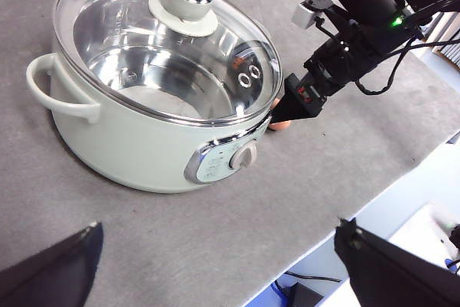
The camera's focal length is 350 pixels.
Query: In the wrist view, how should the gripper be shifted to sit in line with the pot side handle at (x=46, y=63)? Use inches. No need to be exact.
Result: 6in left, 2in up
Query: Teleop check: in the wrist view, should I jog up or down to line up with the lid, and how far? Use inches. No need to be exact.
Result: 2in up
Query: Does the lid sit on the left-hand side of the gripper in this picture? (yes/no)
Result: yes
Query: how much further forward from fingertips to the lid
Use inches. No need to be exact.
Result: 14in
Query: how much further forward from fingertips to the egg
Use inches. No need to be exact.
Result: 16in
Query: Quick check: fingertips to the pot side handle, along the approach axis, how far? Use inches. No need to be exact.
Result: 8in
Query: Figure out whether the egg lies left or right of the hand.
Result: right
